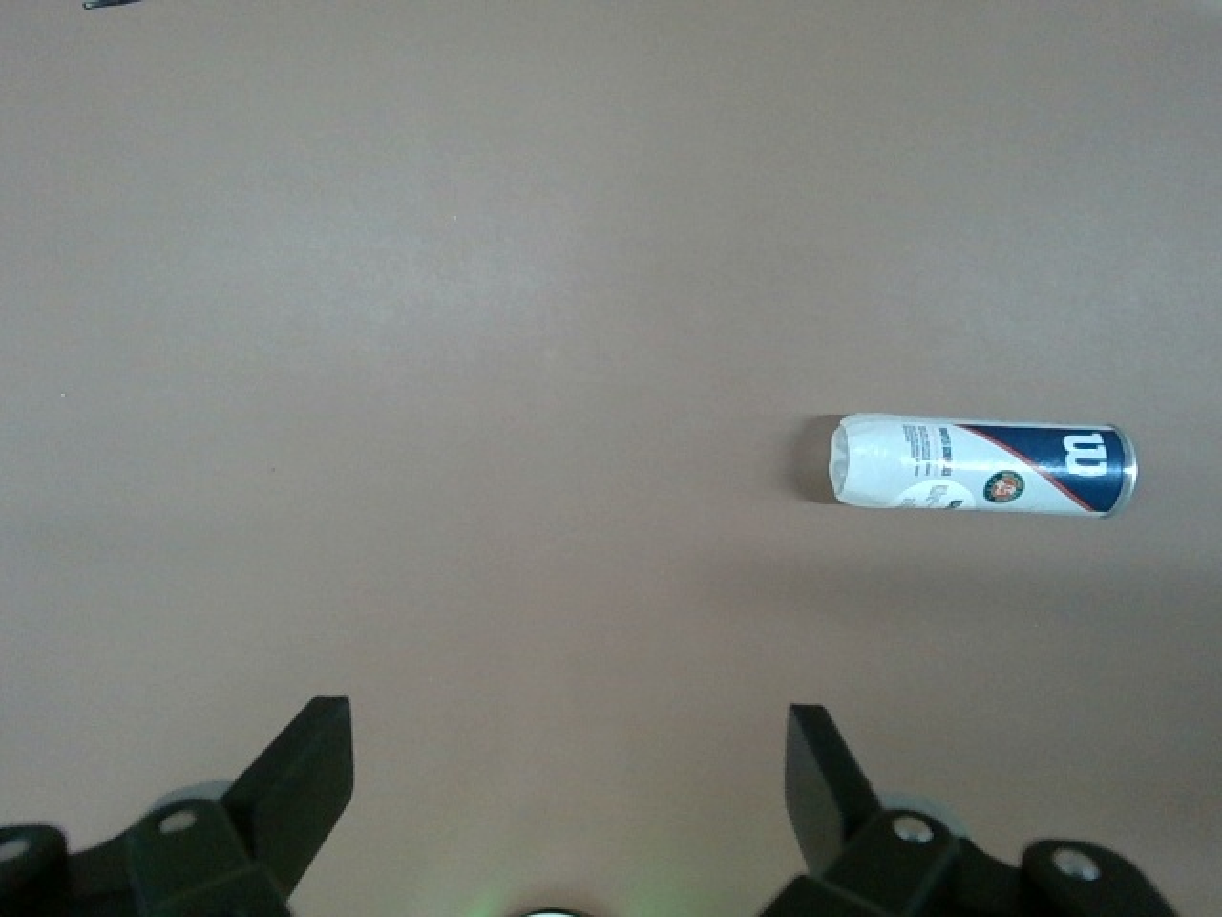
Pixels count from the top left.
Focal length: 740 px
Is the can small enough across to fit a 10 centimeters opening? Yes
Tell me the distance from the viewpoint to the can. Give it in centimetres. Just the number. 55.7
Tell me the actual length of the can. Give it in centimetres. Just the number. 22.4
